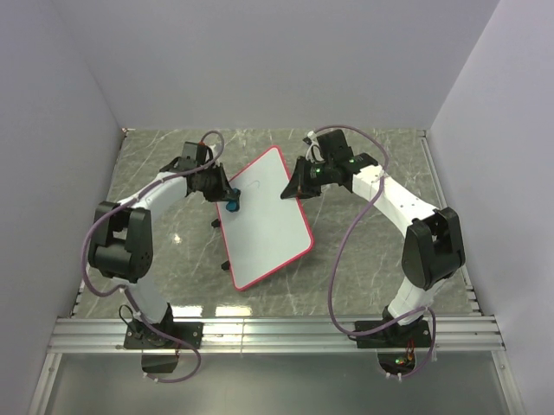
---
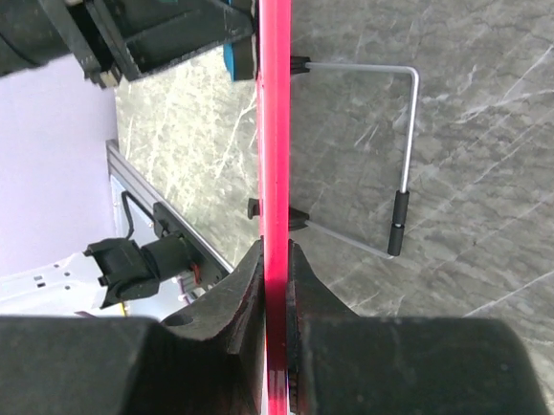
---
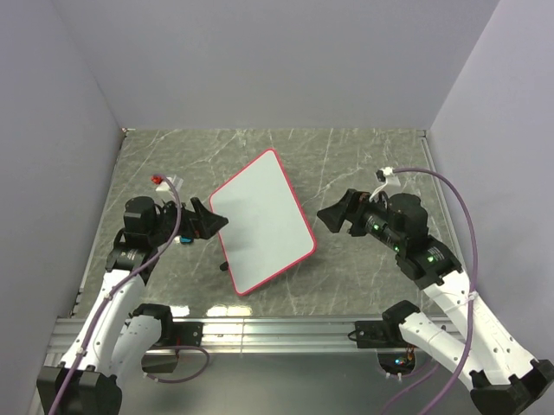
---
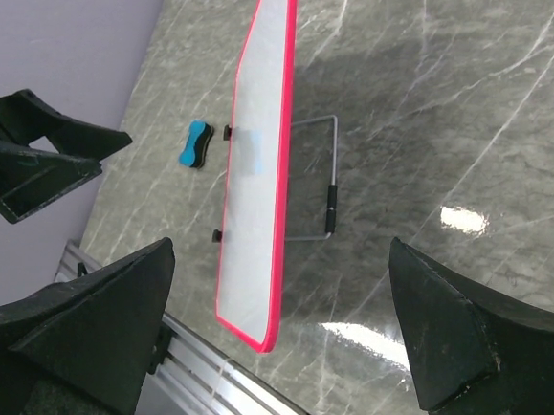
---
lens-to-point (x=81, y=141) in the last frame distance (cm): 37.9
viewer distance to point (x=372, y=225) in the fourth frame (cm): 39.5
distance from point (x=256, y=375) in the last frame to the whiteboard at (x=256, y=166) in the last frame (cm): 26.9
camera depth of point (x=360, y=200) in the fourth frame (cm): 41.0
